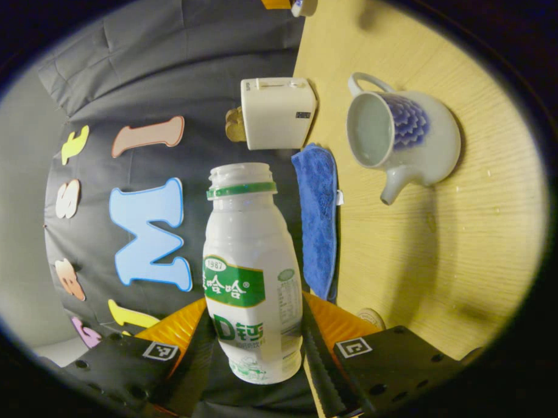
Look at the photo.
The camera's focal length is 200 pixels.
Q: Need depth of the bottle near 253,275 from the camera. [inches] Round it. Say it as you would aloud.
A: Three inches.
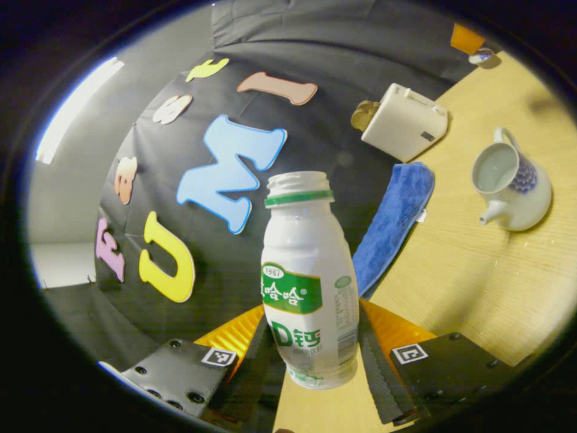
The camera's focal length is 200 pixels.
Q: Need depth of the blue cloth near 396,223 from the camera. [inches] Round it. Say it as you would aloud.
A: Thirteen inches.
